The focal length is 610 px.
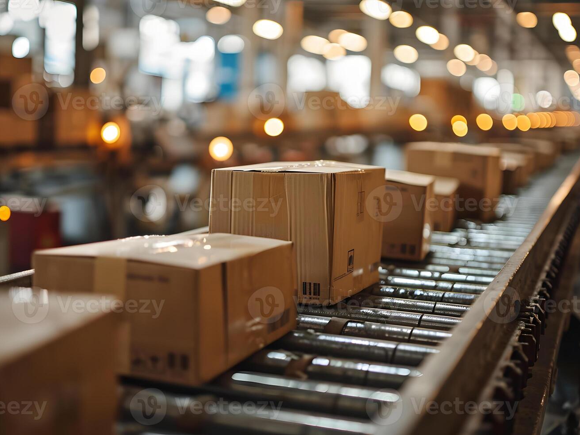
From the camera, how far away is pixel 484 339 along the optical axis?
1687 mm

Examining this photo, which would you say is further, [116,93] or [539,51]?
[539,51]

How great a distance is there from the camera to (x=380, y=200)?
2.78 metres

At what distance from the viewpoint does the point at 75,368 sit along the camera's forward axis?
1.17 m

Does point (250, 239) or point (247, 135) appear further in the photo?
point (247, 135)

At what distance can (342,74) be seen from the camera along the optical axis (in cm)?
2844

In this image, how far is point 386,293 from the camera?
106 inches

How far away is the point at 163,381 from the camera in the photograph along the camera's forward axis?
5.42ft

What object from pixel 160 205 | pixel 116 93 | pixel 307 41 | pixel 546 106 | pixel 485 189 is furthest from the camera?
pixel 546 106

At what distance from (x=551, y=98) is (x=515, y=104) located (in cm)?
474

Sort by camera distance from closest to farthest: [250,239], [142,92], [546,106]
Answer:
[250,239] → [142,92] → [546,106]

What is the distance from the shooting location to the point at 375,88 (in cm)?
1450

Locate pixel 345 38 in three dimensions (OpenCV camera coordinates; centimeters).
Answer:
(160, -518, 1772)

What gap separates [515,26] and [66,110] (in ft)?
40.1

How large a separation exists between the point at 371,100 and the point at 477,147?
7553mm

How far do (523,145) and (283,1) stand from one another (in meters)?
6.48

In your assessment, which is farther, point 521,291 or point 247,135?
point 247,135

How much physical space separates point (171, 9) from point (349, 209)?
1936cm

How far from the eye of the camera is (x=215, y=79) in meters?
21.6

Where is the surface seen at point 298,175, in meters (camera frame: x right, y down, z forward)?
(0.03, -0.16, 2.32)

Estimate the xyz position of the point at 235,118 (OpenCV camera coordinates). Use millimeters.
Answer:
(-801, -1457, 9017)

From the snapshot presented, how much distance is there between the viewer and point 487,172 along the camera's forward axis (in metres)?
4.67

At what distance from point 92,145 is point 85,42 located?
6.92ft
